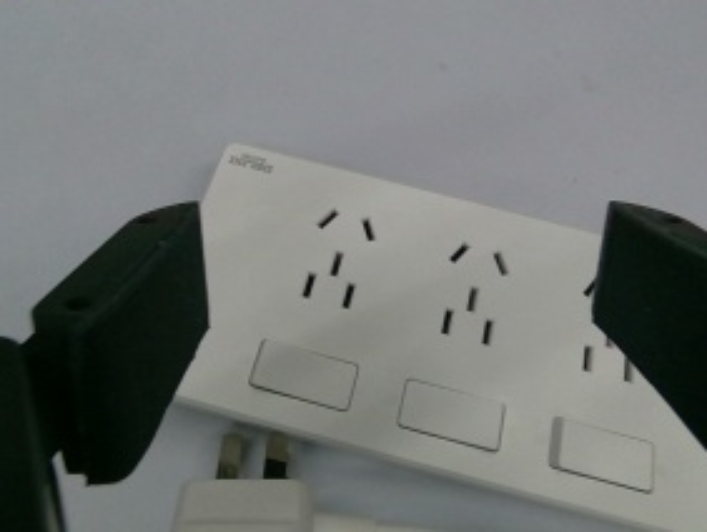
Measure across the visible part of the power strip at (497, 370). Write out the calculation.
Actual size: about 8.4 cm
Endpoints: (468, 479), (539, 220)
Apparent size = sqrt((539 - 468)^2 + (479 - 220)^2) = 269 px
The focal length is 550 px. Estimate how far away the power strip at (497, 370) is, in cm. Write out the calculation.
Depth = focal length * actual size / apparent size = 550 * 8.4 / 269 = 17.2 cm
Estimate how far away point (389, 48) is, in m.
0.239
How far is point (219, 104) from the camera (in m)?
0.222
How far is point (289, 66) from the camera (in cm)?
23.2
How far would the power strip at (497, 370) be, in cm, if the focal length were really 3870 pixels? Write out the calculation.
Depth = focal length * actual size / apparent size = 3870 * 8.4 / 269 = 120.8 cm
